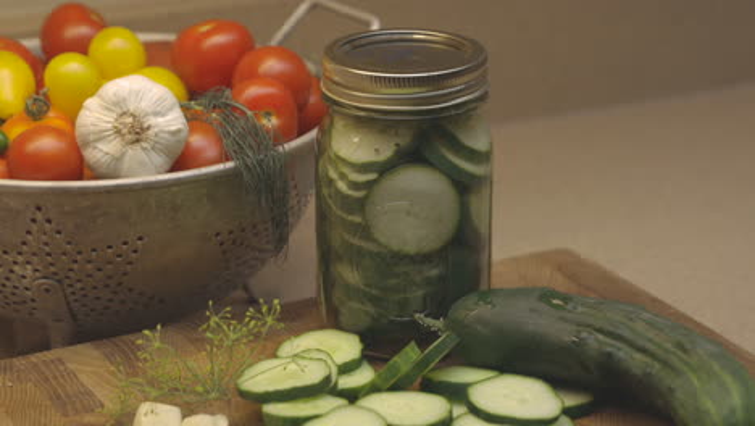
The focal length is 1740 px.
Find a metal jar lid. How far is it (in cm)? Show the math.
Location: (404, 70)
Edge pixels: (323, 71), (486, 68)
Size in the image = √((486 − 323)² + (71 − 68)²) = 163 px
True size ≈ 8.9 cm
Distance = focal length × true size / size in the image = 1740 × 8.9 / 163 = 95.0 cm
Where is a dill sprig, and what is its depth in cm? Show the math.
Location: (250, 155)
Edge pixels: (213, 91), (287, 241)
Size in the image = √((287 − 213)² + (241 − 91)²) = 167 px
True size ≈ 10.0 cm
Distance = focal length × true size / size in the image = 1740 × 10.0 / 167 = 104.2 cm
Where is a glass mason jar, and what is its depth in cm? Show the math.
Location: (400, 178)
Edge pixels: (391, 336), (410, 29)
Size in the image = √((410 − 391)² + (336 − 29)²) = 308 px
True size ≈ 17.0 cm
Distance = focal length × true size / size in the image = 1740 × 17.0 / 308 = 96.0 cm
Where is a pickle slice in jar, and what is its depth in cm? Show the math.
Location: (413, 208)
Edge pixels: (365, 212), (460, 207)
Size in the image = √((460 − 365)² + (212 − 207)²) = 95 px
True size ≈ 5.2 cm
Distance = focal length × true size / size in the image = 1740 × 5.2 / 95 = 95.2 cm
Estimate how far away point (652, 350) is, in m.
0.932
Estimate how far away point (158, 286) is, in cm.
104.5
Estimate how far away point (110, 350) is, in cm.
102.7
